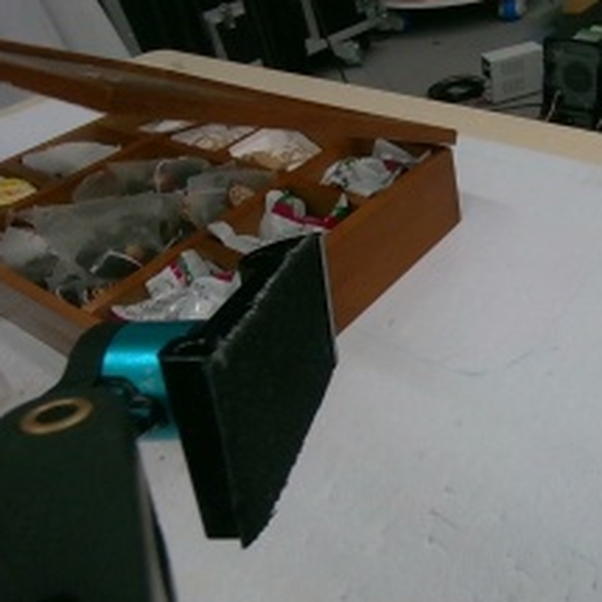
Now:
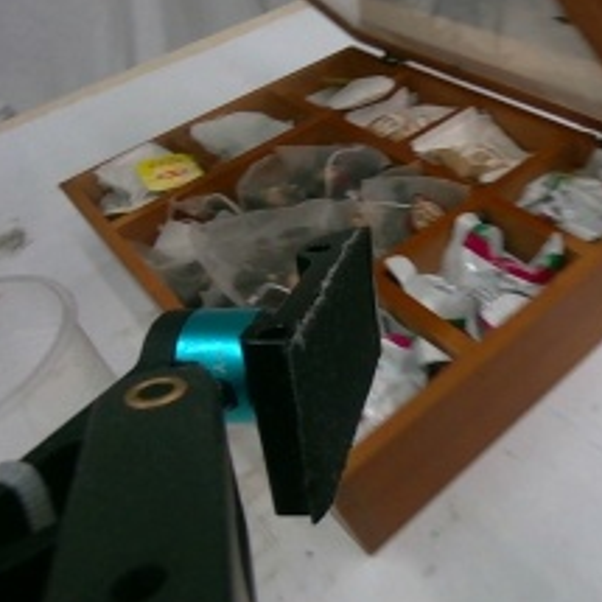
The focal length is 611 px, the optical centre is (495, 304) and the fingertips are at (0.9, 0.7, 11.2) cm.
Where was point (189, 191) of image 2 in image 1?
[24, 205]
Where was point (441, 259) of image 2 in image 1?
[259, 225]
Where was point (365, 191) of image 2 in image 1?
[189, 186]
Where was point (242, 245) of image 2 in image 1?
[80, 233]
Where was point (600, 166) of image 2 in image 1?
[381, 151]
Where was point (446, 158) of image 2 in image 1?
[259, 158]
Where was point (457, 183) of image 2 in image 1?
[265, 171]
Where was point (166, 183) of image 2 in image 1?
[1, 201]
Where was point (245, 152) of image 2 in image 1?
[77, 171]
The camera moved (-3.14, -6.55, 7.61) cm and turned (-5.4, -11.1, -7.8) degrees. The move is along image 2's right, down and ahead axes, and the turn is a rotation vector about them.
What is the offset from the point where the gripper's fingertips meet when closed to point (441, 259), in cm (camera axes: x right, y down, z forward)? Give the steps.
In image 1: (259, 225)
Lens distortion: small
With the camera's turn undone = (259, 225) rotated by (5.4, 11.1, 7.8) degrees = (400, 149)
Parallax in y = 149 - 259 = -110 px
Pixels from centre = 149 - 304 = -155 px
Depth = (focal length · move down - pixels from centre · move ahead) / parallax = (611 · (-6.55) - (-155) · 7.61) / (-110) = (-4002.05 - (-1179.55)) / (-110) = -2822.5 / (-110) = 25.7 cm
Right of the camera = (x - centre x) · depth / focal length = (441 - 495) · 25.7 / 611 = -2.3 cm
Down from the camera = (y - centre y) · depth / focal length = (259 - 304) · 25.7 / 611 = -1.9 cm
Offset = (right, down, depth) - fingertips = (-2.3, -1.9, 25.7) - (0.9, 0.7, 11.2) = (-3.2, -2.6, 14.5) cm
Would closing now pinch that exact spot? no
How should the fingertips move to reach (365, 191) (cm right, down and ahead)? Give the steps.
In image 1: (189, 186)
Lens distortion: small
With the camera's turn undone = (189, 186) rotated by (5.4, 11.1, 7.8) degrees = (341, 104)
Parallax in y = 104 - 191 = -87 px
Pixels from centre = 104 - 304 = -200 px
Depth = (focal length · move down - pixels from centre · move ahead) / parallax = (611 · (-6.55) - (-200) · 7.61) / (-87) = (-4002.05 - (-1522)) / (-87) = -2480.05 / (-87) = 28.5 cm
Right of the camera = (x - centre x) · depth / focal length = (365 - 495) · 28.5 / 611 = -6.1 cm
Down from the camera = (y - centre y) · depth / focal length = (191 - 304) · 28.5 / 611 = -5.3 cm
Offset = (right, down, depth) - fingertips = (-6.1, -5.3, 28.5) - (0.9, 0.7, 11.2) = (-7.0, -6.0, 17.3) cm
Would closing now pinch that exact spot? no
